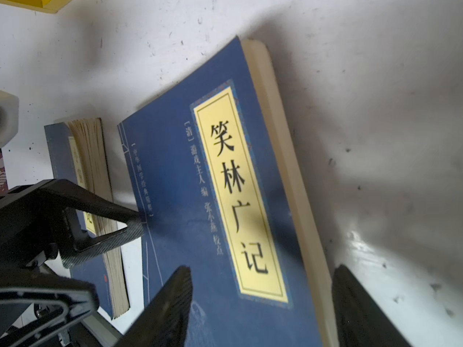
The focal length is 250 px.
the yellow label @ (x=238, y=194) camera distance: 0.116 m
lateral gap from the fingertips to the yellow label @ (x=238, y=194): 0.010 m to the left
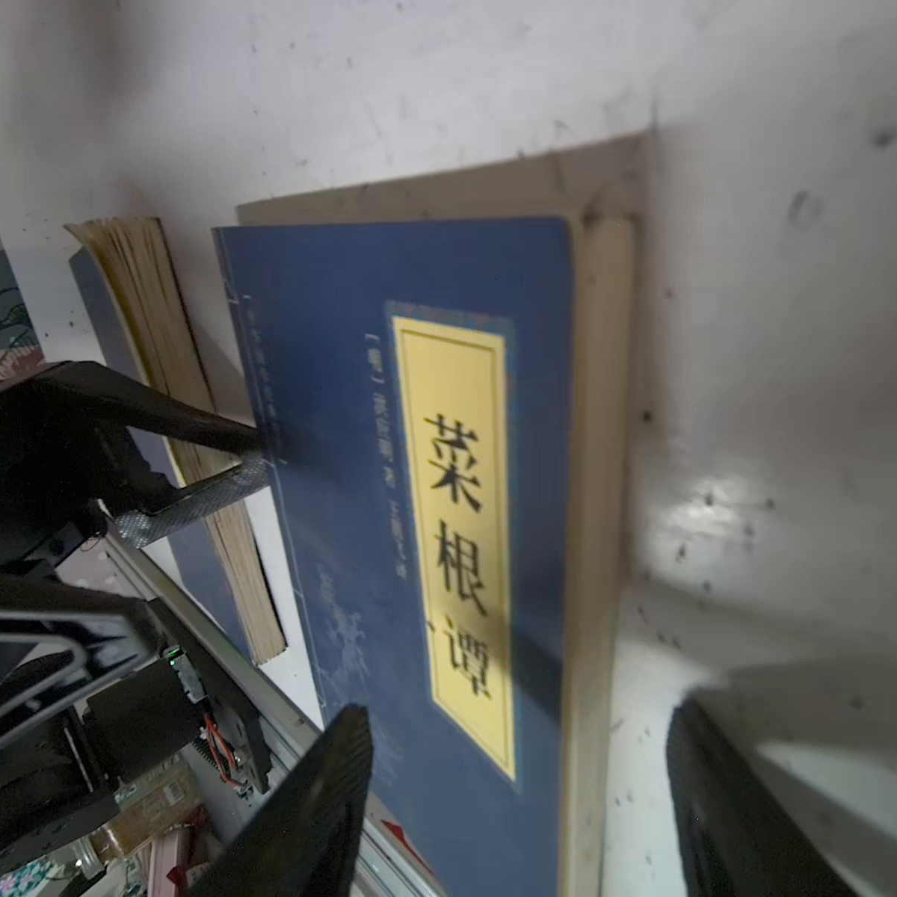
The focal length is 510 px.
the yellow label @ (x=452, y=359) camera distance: 0.086 m
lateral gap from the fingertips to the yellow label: 0.011 m to the left
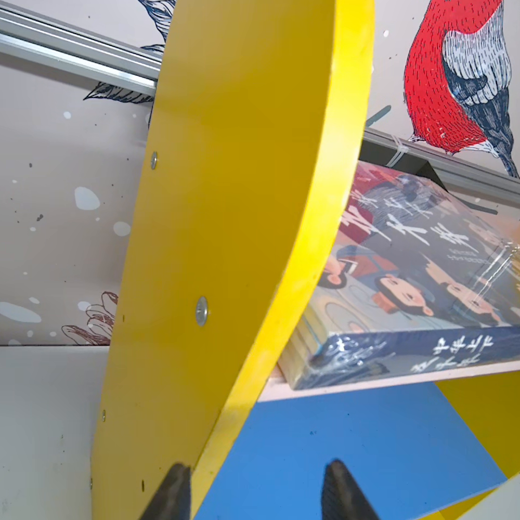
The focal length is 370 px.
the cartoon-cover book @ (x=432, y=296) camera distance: 0.159 m
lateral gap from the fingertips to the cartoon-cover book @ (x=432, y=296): 0.079 m to the right
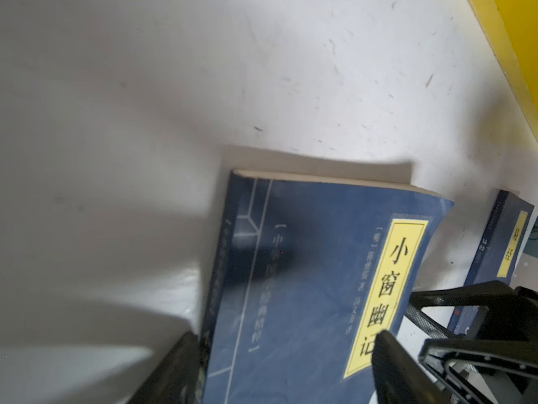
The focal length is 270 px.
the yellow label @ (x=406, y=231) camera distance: 0.137 m
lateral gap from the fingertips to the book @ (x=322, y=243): 0.015 m to the right
